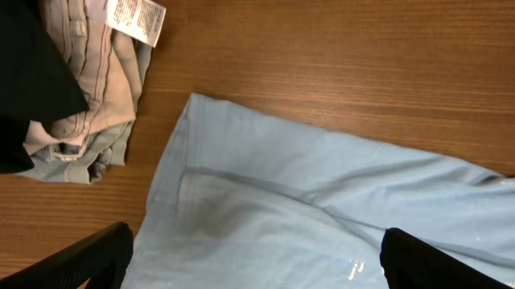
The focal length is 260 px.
Along the line the hand is pointing, how far ahead of the fingertips does the white label at (134, 16) lie?
That'd be 19.0 cm.

What direction, left or right, puts the gripper in line with the white label at (134, 16)?
Left, as far as I can tell.

In the wrist cam, what up/down offset separates the end effector's pointing axis from the white label at (134, 16)?
Approximately 7.4 cm up.

